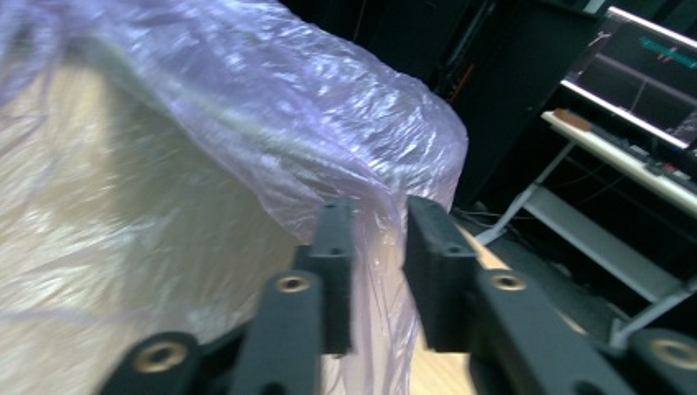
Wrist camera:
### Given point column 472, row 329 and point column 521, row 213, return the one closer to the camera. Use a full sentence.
Weighing point column 472, row 329 against point column 521, row 213 for camera distance, the nearer is point column 472, row 329.

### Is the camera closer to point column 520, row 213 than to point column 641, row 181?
no

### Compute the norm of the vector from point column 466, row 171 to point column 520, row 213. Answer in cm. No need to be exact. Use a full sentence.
The 3D distance between point column 466, row 171 and point column 520, row 213 comes to 42 cm.

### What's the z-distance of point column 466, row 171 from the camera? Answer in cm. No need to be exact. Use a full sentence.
Point column 466, row 171 lies at roughly 193 cm from the camera.

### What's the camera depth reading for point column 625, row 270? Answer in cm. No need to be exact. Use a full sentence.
The depth of point column 625, row 270 is 170 cm.

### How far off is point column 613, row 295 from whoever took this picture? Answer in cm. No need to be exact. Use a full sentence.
Relative to the camera, point column 613, row 295 sits at a depth of 186 cm.

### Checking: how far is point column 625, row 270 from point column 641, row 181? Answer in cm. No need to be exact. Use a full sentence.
Measured point to point, point column 625, row 270 and point column 641, row 181 are 65 cm apart.

